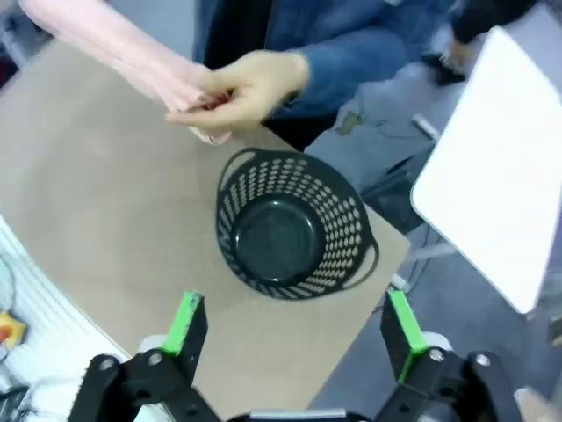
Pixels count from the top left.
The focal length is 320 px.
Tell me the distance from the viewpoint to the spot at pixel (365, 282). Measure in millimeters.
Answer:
Around 702 mm.
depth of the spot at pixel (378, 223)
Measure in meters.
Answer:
Its depth is about 0.744 m.
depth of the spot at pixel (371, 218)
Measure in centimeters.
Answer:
It's roughly 74.5 cm from the lens.
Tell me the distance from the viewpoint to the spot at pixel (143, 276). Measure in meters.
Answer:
That's 0.621 m.
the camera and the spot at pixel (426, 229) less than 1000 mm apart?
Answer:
nope
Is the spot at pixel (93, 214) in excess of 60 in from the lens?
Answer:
nope
